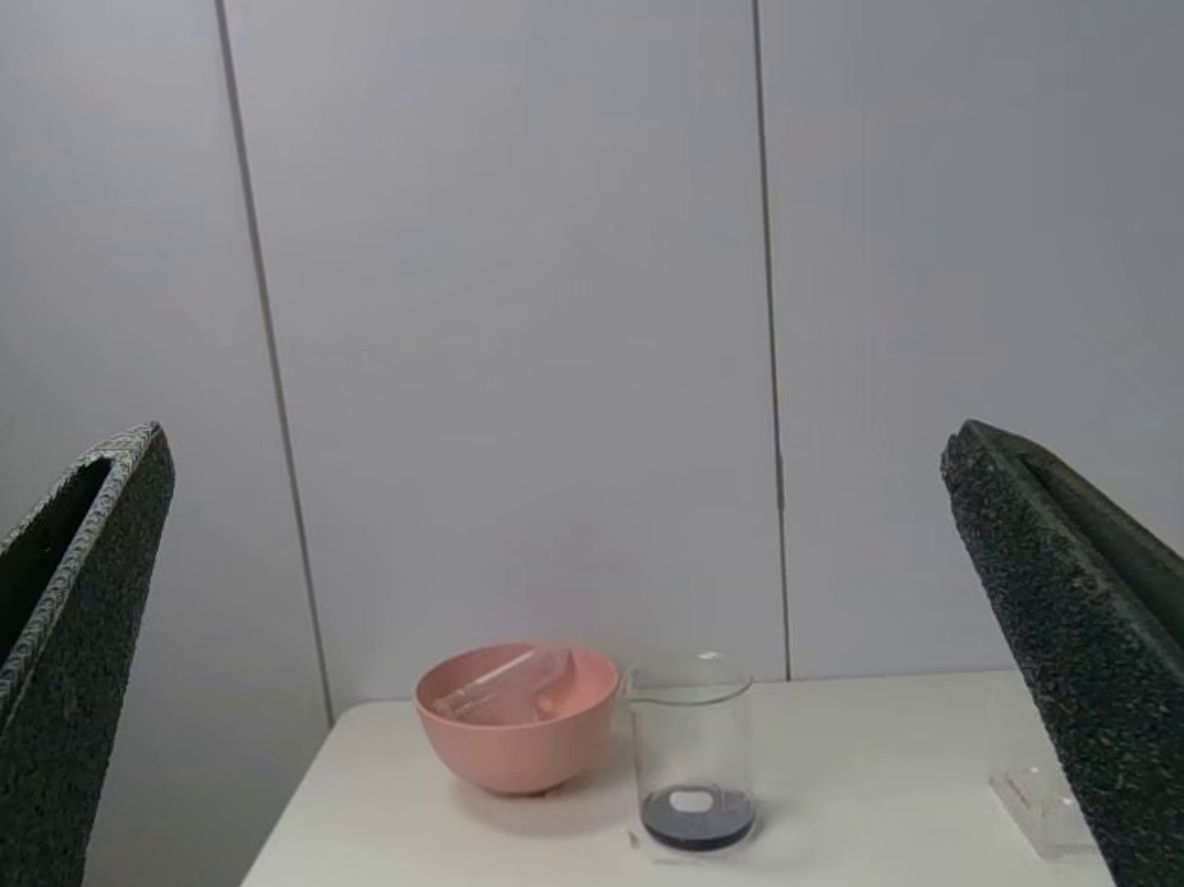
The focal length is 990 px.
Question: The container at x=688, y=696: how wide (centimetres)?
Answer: around 7.3 cm

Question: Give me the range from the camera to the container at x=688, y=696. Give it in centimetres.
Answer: around 64.8 cm

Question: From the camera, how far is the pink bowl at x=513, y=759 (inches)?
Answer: around 26.0 in

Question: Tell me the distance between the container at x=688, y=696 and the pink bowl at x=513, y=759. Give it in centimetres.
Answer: around 12.5 cm

